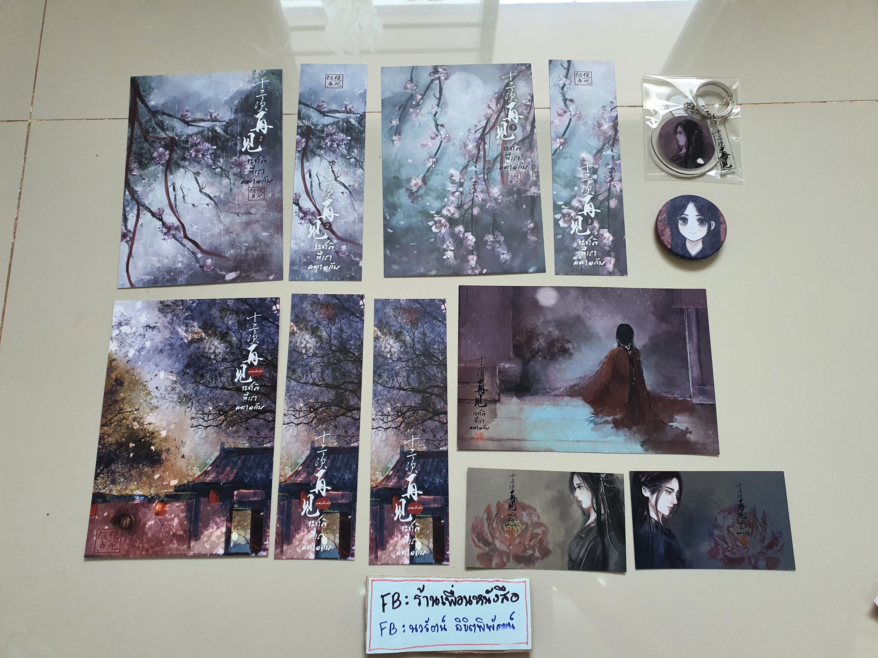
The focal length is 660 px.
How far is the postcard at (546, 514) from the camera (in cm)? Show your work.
Edges: (466, 519), (625, 524)
Actual span ≈ 9.0 cm
Apparent span = √((625 − 466)² + (524 − 519)²) = 159 px
Depth = focal length × actual span / apparent span = 660 × 9.0 / 159 = 37.4 cm
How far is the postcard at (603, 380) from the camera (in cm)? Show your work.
Edges: (457, 367), (713, 372)
Actual span ≈ 15.4 cm
Apparent span = √((713 − 457)² + (372 − 367)²) = 256 px
Depth = focal length × actual span / apparent span = 660 × 15.4 / 256 = 39.7 cm
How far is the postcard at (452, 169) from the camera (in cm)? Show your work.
Edges: (462, 65), (462, 274)
Actual span ≈ 13.6 cm
Apparent span = 274 − 65 = 209 px
Depth = focal length × actual span / apparent span = 660 × 13.6 / 209 = 42.9 cm
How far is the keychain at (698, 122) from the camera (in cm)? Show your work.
Edges: (692, 77), (692, 178)
Actual span ≈ 6.7 cm
Apparent span = 178 − 77 = 101 px
Depth = focal length × actual span / apparent span = 660 × 6.7 / 101 = 43.8 cm
